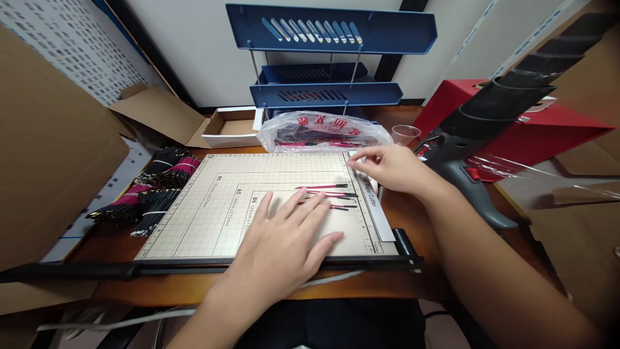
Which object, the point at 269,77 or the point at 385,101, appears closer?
the point at 385,101

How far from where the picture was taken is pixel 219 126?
493 millimetres

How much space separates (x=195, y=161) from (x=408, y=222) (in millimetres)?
455

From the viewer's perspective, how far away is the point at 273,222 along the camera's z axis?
182 mm

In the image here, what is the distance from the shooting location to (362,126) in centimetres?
35.5

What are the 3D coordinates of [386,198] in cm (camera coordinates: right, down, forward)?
(15.8, 5.8, 29.6)

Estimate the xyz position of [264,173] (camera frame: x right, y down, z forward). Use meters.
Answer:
(-0.076, -0.004, 0.292)

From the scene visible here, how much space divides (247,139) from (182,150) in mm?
155

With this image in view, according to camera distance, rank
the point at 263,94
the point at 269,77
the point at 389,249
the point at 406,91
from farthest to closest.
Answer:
the point at 406,91 → the point at 269,77 → the point at 263,94 → the point at 389,249

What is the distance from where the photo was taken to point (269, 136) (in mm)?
352

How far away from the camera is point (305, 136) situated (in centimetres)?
44.4

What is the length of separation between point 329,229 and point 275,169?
17.2 cm

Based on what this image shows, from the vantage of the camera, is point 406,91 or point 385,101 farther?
point 406,91

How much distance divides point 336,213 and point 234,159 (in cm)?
24.9

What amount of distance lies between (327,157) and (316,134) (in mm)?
163

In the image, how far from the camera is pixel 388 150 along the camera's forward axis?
0.207 m

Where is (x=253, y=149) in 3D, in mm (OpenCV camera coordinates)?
(-137, -93, 419)

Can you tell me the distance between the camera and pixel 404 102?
63.8cm

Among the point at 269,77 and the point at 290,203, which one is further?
the point at 269,77

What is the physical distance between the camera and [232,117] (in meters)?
0.547

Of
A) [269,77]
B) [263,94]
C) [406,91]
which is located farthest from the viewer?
[406,91]

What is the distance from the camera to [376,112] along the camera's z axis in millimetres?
629

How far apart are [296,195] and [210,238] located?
0.452 ft
